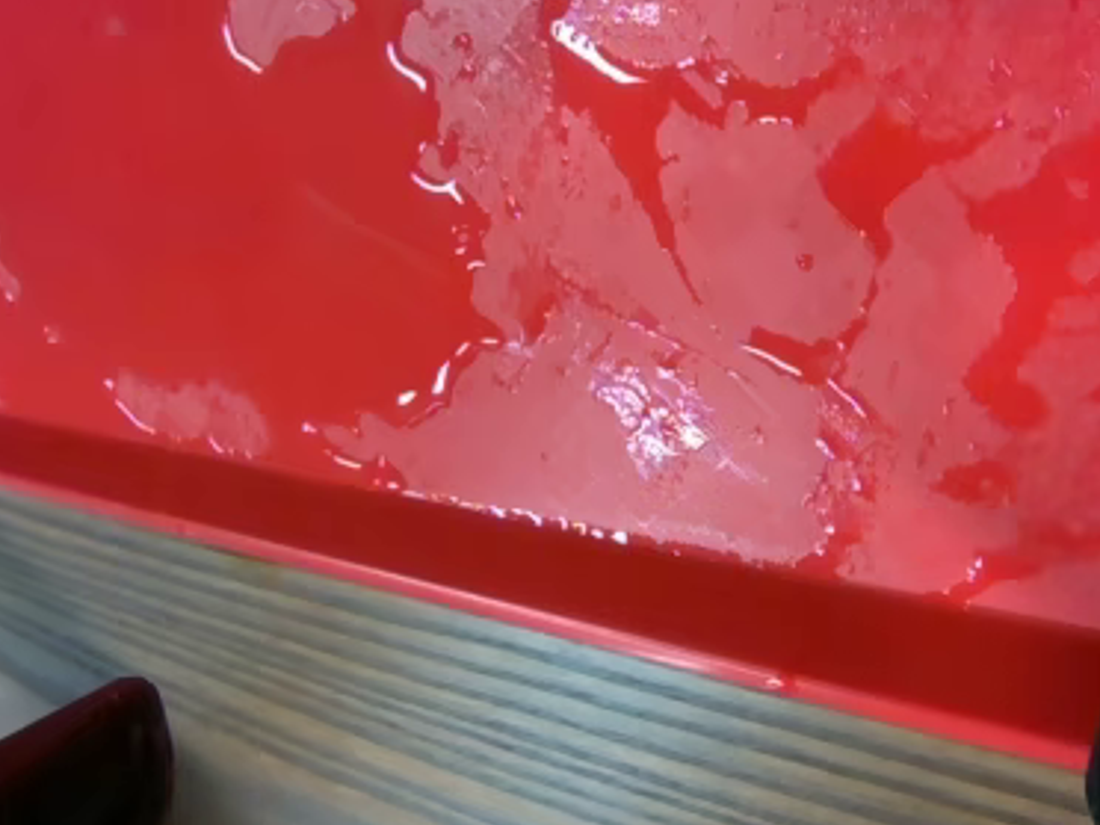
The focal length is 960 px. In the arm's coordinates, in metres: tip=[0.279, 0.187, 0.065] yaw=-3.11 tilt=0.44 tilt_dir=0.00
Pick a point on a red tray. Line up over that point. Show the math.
Red tray: at (832, 270)
Where the gripper would land: (827, 423)
Gap right in the picture ≈ -0.001 m
Gap up in the picture ≈ 0.026 m
Picture right, in the arm's axes = (cos(yaw), sin(yaw)) = (cos(-3.11), sin(-3.11)) = (-1.000, -0.032)
Picture up, in the arm's axes = (-sin(yaw), cos(yaw)) = (0.032, -1.000)
Move = gap right * picture right + gap up * picture up = -0.001 * (-1.000, -0.032) + 0.026 * (0.032, -1.000) = (0.002, -0.026) m
New position = tip + move = (0.279, 0.187) + (0.002, -0.026) = (0.281, 0.161) m
Distance to move = sqrt(0.002^2 + (-0.026)^2) = 0.026 m
Lined up before moving (within 0.02 m)? 0.026 >= 0.02, so no
